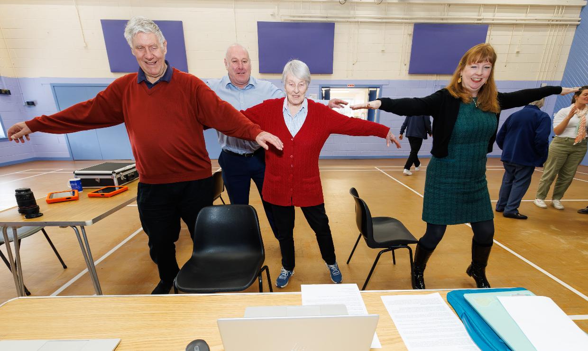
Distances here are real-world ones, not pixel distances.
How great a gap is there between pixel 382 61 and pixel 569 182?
5.13 metres

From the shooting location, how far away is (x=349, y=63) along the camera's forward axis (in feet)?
23.1

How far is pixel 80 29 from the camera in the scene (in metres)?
6.64

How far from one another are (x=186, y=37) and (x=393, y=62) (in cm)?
607

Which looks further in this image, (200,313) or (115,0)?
(115,0)

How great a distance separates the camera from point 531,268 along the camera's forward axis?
7.72 ft

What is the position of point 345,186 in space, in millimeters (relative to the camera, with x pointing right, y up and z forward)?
(1077, -223, 4961)

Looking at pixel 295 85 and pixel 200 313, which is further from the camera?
pixel 295 85

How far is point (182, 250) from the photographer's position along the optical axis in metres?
2.77

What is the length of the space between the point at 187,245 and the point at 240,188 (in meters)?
1.21

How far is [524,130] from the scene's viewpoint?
3193mm

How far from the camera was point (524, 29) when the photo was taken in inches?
270

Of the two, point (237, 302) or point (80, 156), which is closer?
point (237, 302)

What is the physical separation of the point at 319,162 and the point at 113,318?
6535mm

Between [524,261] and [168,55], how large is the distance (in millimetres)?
8424

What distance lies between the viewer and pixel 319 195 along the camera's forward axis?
1.85m

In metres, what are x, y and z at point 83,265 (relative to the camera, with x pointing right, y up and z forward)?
(-2.23, -0.96, 2.51)

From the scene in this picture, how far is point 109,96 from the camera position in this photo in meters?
1.62

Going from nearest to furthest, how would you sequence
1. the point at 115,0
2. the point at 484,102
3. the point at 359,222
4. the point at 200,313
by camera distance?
the point at 200,313 → the point at 484,102 → the point at 359,222 → the point at 115,0

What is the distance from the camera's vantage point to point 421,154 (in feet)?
25.8

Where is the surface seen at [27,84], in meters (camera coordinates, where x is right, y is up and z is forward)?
(-7.89, 2.70, 7.01)

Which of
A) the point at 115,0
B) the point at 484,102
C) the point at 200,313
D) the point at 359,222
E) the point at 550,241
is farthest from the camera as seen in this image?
the point at 115,0

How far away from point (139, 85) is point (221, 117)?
57 cm
